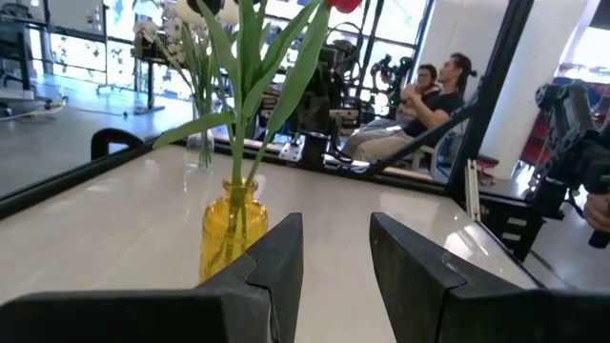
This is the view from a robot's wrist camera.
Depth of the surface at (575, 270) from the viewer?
The camera is 245 centimeters from the surface at (575, 270).

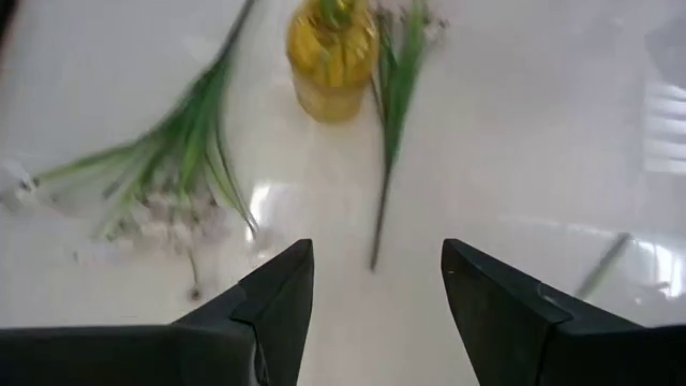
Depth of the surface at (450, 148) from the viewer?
The camera is 34 centimeters from the surface at (450, 148).

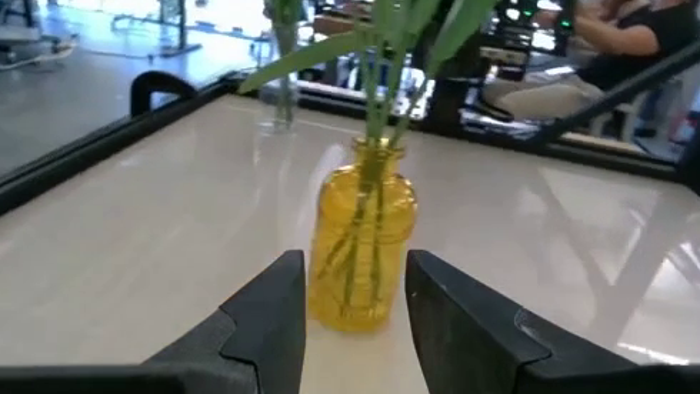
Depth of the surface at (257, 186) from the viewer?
The camera is 50 centimeters from the surface at (257, 186).

